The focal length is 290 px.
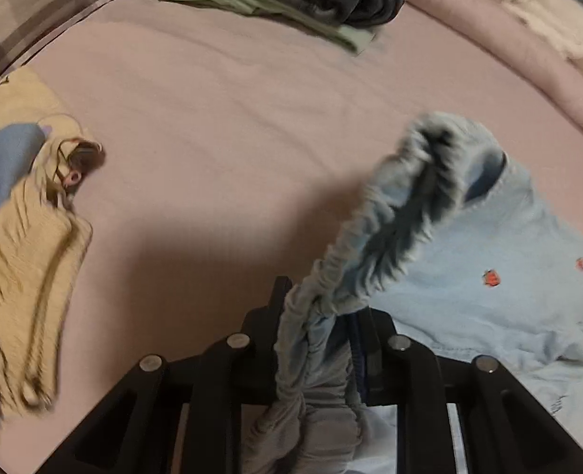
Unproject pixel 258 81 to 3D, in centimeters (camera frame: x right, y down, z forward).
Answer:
(-2.7, -11.3, 19.1)

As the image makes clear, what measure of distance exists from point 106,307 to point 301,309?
10.5cm

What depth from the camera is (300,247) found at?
0.506ft

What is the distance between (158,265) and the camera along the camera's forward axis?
0.448 ft

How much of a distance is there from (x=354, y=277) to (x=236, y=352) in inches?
1.62

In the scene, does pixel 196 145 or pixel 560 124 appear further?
pixel 560 124

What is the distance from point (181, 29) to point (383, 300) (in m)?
0.271

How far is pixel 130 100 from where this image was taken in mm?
165

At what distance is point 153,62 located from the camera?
0.180 meters

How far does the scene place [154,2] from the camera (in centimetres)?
21.1

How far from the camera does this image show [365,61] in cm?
22.8

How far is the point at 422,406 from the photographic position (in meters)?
0.051

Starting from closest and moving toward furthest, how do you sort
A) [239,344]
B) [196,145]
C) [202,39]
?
[239,344], [196,145], [202,39]

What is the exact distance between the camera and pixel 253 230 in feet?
0.501

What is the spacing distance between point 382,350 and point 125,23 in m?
0.329

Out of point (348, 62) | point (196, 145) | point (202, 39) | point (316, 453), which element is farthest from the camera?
point (348, 62)

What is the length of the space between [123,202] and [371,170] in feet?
0.508

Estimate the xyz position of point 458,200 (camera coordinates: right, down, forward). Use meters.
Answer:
(0.048, -0.010, 0.074)

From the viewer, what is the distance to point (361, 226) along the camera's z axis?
0.083m

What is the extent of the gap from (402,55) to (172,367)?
1.066ft

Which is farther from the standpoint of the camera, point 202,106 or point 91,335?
point 202,106

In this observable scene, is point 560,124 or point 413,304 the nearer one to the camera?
point 413,304

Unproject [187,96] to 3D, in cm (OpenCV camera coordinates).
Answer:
(-7.4, -9.4, 17.4)
